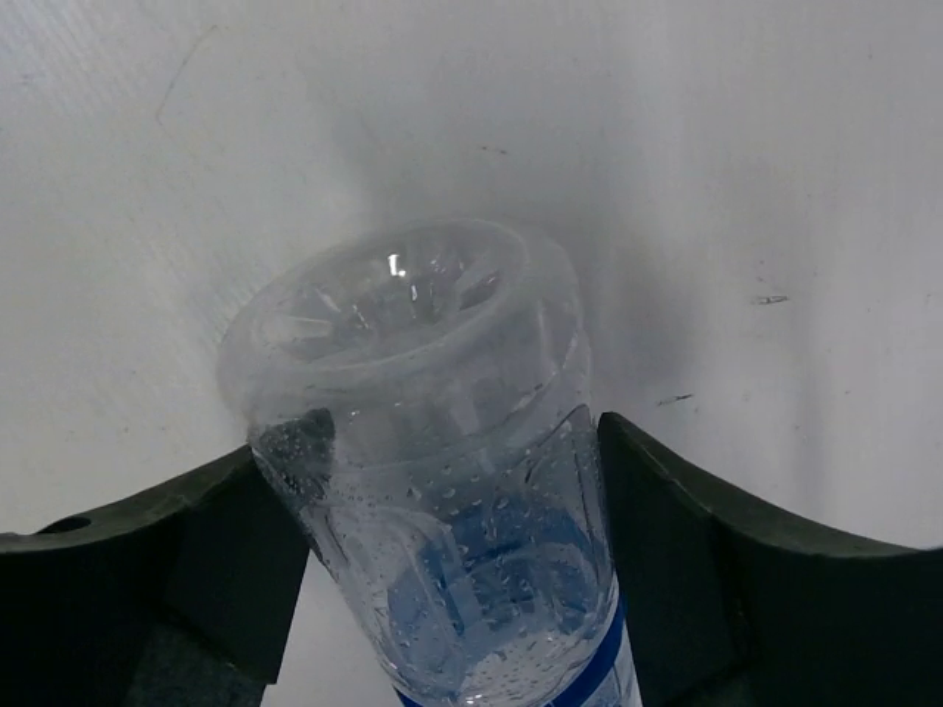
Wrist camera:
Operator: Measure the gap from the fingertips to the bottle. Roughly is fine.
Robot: around 4 cm
